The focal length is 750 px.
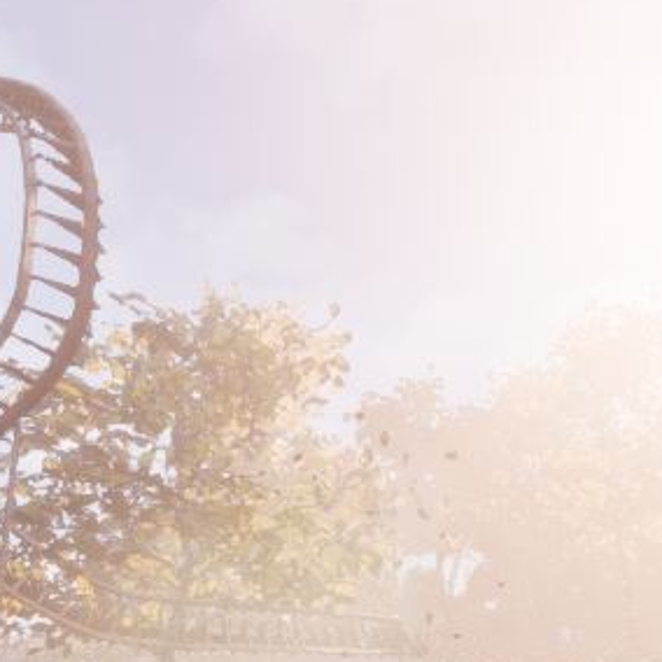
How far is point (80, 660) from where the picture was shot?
227 ft

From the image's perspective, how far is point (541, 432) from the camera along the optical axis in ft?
192

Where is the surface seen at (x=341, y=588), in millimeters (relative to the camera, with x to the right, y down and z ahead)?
(603, 11686, 32680)

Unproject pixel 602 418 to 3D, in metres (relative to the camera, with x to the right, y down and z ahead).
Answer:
(20.56, 6.68, 53.02)

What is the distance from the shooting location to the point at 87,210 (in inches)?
852

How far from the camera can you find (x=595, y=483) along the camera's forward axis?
1790 inches

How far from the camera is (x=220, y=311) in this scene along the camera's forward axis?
29295 millimetres

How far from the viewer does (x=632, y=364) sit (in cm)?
5387

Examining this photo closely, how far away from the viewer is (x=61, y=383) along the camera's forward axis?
2838 centimetres

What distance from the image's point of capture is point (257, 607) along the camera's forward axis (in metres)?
32.0

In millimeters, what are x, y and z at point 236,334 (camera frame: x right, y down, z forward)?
(-3437, 409, 31324)

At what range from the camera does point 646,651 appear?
51.0 metres
